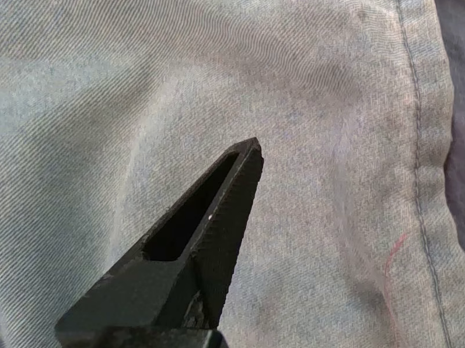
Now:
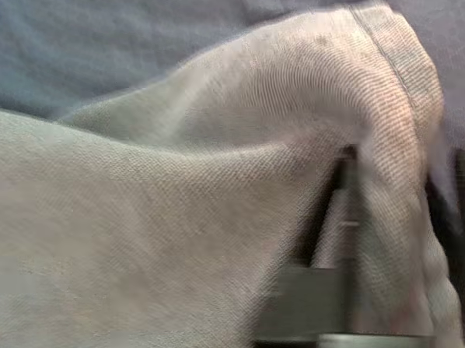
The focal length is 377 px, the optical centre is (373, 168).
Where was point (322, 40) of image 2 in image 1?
moved
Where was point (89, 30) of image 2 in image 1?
out of view
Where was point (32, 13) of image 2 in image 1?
out of view
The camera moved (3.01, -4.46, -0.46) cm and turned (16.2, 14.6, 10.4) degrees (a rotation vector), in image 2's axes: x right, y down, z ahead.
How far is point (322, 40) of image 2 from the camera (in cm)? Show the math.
In image 1: it moved, so can't triangulate
Depth ≈ 13.8 cm
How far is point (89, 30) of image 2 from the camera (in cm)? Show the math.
In image 1: out of view, so can't triangulate
Depth ≈ 20.2 cm
